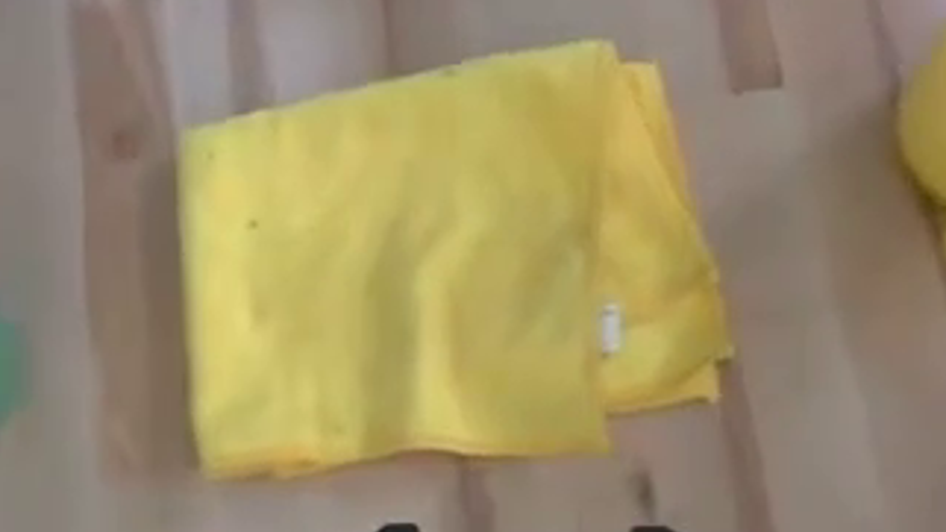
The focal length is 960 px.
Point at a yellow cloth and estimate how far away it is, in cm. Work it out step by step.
Pixel: (433, 213)
Opposite edges: (190, 313), (697, 228)
Size in pixels = sqrt((697 - 190)^2 + (313 - 228)^2) = 514 px
Real size: about 21.0 cm
Distance from the camera = focal length * real size / size in pixels = 960 * 21.0 / 514 = 39.2 cm
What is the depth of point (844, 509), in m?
0.378
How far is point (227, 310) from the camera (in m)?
0.390
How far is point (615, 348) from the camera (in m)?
0.385
